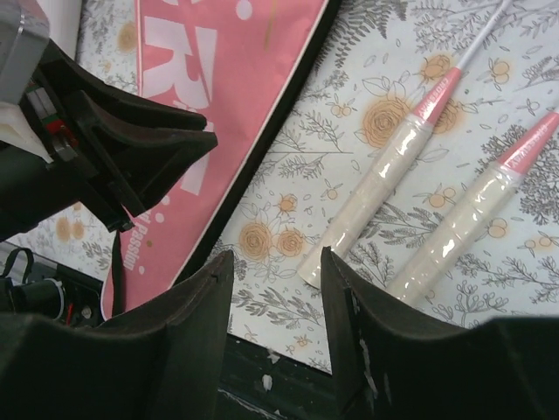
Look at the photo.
Say whether the arm needs to shift left or right to align with the pink bag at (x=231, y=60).
From what I can see, left.

Can you confirm the white tube at (x=393, y=161) lies to the right of the end effector?
yes

